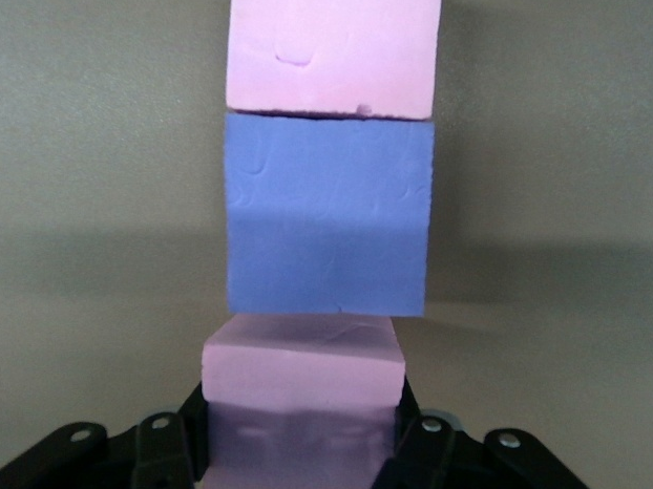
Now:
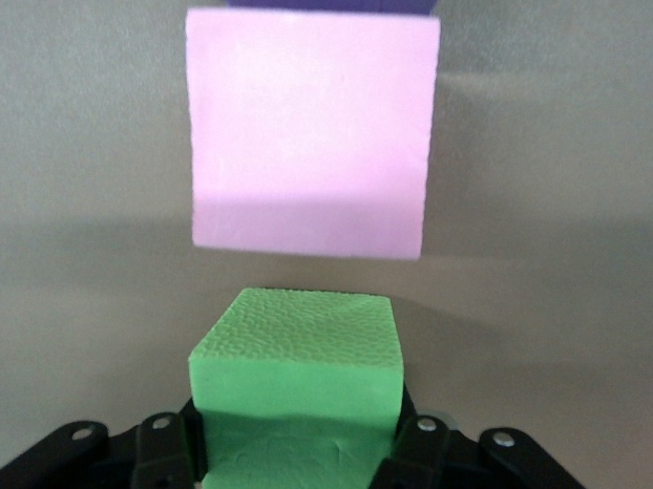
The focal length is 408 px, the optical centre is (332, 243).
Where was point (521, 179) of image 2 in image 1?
[476, 392]
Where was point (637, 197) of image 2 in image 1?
[569, 408]
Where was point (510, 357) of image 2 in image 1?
out of view
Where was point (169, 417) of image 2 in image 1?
on the gripper
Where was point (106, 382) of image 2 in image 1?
out of view
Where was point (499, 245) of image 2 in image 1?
hidden
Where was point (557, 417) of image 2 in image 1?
out of view
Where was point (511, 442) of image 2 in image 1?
on the gripper
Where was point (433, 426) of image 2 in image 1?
on the gripper
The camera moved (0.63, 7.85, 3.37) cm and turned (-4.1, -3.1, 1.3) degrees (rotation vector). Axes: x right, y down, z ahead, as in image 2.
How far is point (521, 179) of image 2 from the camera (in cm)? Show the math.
In image 1: (476, 392)
Lens distortion: small
Without the rotation = (476, 392) rotated by (4.1, 3.1, -1.3) degrees = (501, 359)
Shift in y = 359 − 179 = 180 px
Pixels from centre = 359 − 243 = 116 px
Depth = (focal length × move down − pixels from centre × move ahead) ÷ shift = (408 × 7.85 − 116 × 3.37) ÷ 180 = (3202.8 − 390.92) ÷ 180 = 2811.88 ÷ 180 = 15.6 cm
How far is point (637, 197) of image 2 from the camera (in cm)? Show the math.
In image 1: (569, 408)
Lens distortion: small
Without the rotation = (569, 408) rotated by (4.1, 3.1, -1.3) degrees = (596, 374)
Shift in y = 374 − 197 = 177 px
Pixels from centre = 374 − 243 = 131 px
Depth = (focal length × move down − pixels from centre × move ahead) ÷ shift = (408 × 7.85 − 131 × 3.37) ÷ 177 = (3202.8 − 441.47) ÷ 177 = 2761.33 ÷ 177 = 15.6 cm
